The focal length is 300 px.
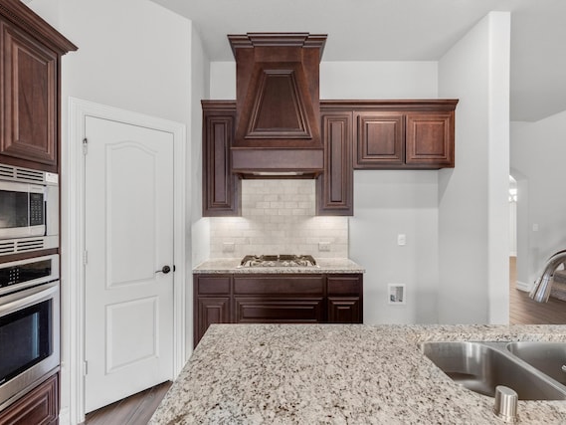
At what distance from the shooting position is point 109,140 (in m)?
2.20

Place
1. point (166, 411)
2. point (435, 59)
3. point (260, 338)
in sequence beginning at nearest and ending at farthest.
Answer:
point (166, 411) < point (260, 338) < point (435, 59)

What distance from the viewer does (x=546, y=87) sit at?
4.09m

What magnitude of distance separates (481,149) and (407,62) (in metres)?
1.41

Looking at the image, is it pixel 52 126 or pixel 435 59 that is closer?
pixel 52 126

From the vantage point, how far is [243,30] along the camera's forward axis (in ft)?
9.22

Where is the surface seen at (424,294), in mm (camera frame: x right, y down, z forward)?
(1575, 909, 3393)

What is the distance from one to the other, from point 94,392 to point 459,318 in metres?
3.16

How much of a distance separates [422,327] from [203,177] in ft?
7.67

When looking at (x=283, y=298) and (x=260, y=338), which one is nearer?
(x=260, y=338)

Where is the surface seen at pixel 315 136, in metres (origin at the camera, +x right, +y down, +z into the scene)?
(0.28, -0.66, 2.63)

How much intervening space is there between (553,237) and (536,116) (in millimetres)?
2104

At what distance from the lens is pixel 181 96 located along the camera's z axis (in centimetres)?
257

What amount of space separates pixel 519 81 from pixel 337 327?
171 inches

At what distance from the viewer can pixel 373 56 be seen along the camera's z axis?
129 inches

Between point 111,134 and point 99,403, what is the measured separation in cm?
195

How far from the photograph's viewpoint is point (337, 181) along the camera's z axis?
307 centimetres

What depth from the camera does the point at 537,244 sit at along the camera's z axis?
554 cm

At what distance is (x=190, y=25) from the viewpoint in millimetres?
2616

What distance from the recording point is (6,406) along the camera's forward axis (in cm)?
143

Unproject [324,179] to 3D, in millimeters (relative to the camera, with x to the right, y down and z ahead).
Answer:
(424, -333, 3075)

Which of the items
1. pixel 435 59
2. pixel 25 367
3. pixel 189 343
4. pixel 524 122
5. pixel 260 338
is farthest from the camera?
pixel 524 122

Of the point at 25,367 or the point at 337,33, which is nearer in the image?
the point at 25,367
